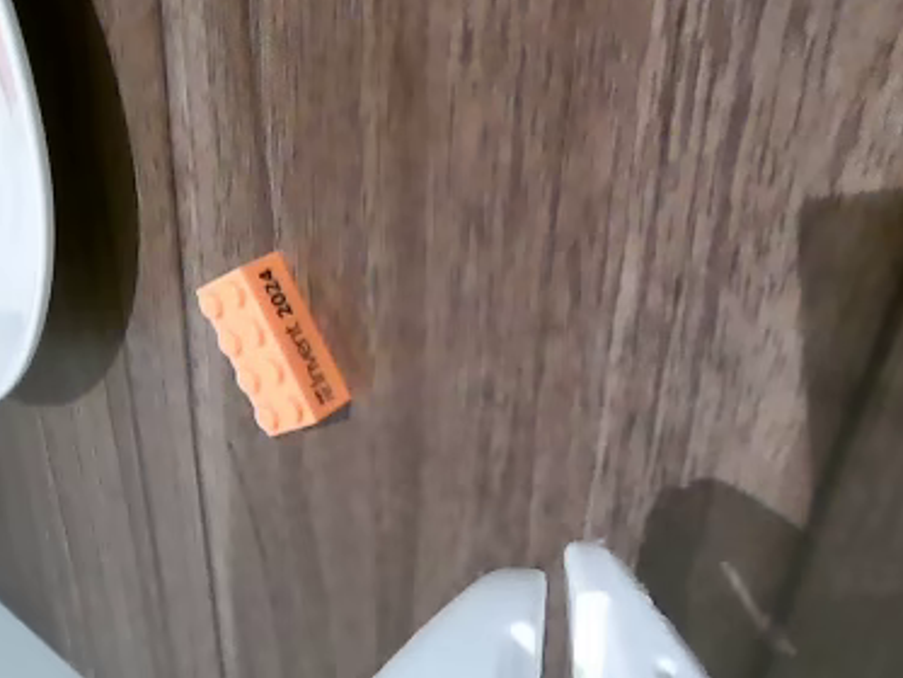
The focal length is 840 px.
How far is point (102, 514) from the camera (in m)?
0.270
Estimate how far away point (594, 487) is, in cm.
14.4
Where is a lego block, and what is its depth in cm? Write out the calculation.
Position in the image: (291, 381)
Edge pixels: (235, 270), (311, 424)
Apparent size = √((311 - 235)² + (424 - 270)²) = 172 px
Physical size ≈ 3.5 cm
Distance from the camera = focal length · physical size / apparent size = 840 · 3.5 / 172 = 17.1 cm
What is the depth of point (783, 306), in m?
0.114
